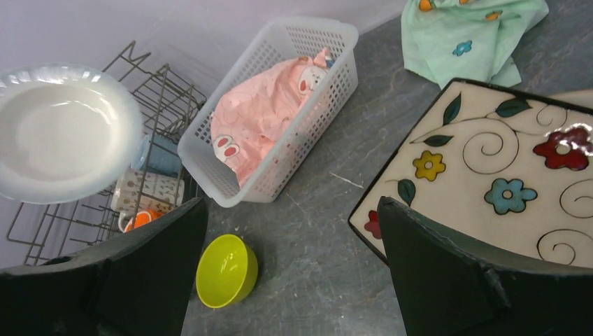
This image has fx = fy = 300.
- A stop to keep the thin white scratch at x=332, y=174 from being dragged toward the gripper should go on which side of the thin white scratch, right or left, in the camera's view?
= left
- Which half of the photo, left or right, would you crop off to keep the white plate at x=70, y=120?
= right
